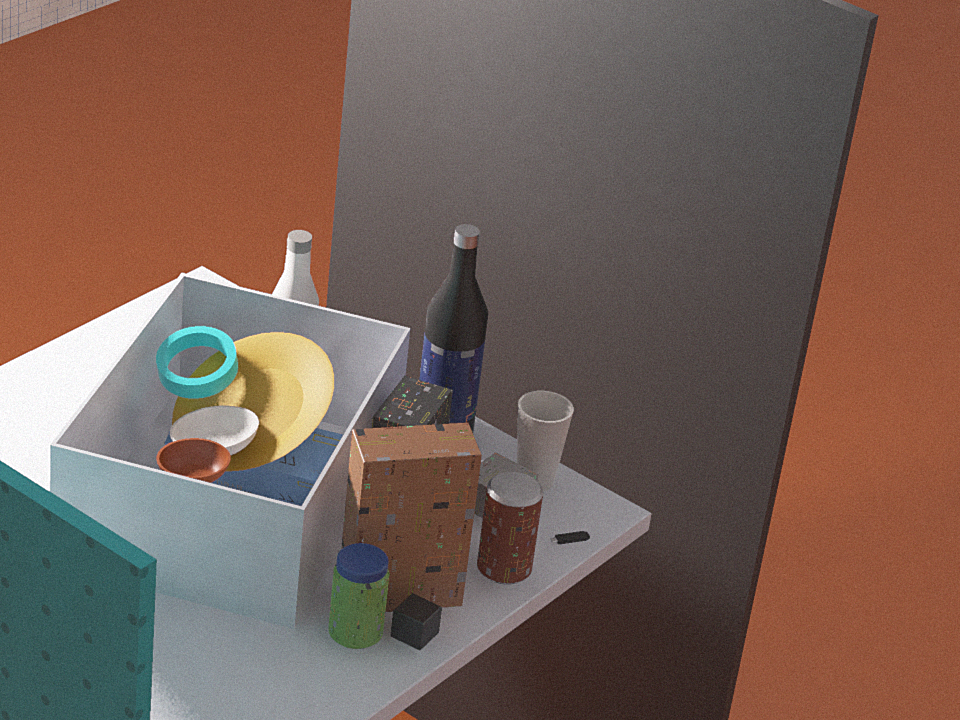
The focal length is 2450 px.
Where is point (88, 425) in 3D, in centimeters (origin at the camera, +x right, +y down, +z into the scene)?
(-45.3, 7.6, 283.3)

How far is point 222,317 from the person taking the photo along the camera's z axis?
120.99 inches

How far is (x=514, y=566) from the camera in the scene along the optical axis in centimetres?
286.4

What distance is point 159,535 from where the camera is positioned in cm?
275.8

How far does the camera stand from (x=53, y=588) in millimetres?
2277

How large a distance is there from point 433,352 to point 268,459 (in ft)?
0.939

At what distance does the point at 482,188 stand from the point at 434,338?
17.88 inches

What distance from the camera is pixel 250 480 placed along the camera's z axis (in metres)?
2.936

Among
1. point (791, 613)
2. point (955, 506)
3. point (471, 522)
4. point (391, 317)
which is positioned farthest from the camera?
point (955, 506)

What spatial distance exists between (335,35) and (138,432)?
309.1cm

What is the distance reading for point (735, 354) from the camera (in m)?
3.236

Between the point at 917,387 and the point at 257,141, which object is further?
the point at 257,141

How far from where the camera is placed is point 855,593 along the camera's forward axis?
171.44 inches

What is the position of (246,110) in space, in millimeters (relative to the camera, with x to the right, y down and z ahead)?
(-536, -573, 5619)

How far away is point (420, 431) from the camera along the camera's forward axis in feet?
9.008

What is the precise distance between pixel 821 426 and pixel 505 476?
2033 mm

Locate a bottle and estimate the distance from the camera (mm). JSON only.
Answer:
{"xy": [457, 330], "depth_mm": 2996}
